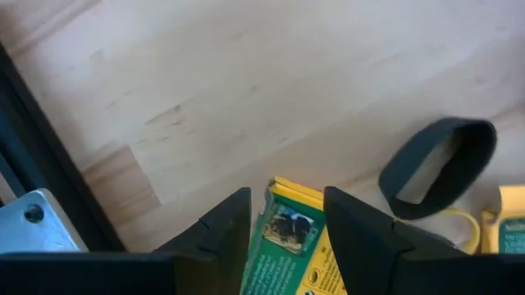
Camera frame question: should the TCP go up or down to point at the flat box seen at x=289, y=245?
Down.
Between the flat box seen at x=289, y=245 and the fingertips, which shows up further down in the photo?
The flat box seen at x=289, y=245.
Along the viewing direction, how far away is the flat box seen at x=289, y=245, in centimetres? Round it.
13 centimetres.
